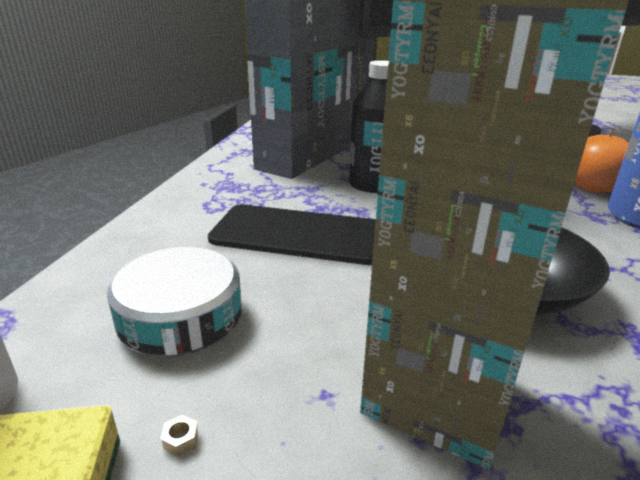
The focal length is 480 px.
Operator: Tell me whether the can @ 175,301 is closer to the camera than the phone @ 296,233.
Robot: Yes
Operator: Tell me how far into the scene the nut @ 183,442 sits, measured from the camera. Tell me briefly.
Robot: Close to 236 millimetres.
Operator: Based on this photo, what's the distance between the surface at 602,152 and the nut @ 183,442? Tell me briefly.
Robot: Around 495 millimetres.
Operator: Can you estimate how far the can @ 175,301 is from the surface at 452,446? Tell me briefly.
Robot: About 177 millimetres, straight-line.
Operator: hey which is further back, the surface at 452,446 or the surface at 494,240
Tell me briefly.
Robot: the surface at 452,446
Operator: Does the surface at 137,406 appear deeper in the image than the surface at 602,152?
Robot: No
Operator: How far apart, point to point, are the phone @ 296,233 and the surface at 494,240? Tell me briefly.
Robot: It's about 260 millimetres.
Operator: How far back from the lens is the surface at 2,421? Tell me briefly.
Robot: Estimated at 223 millimetres.
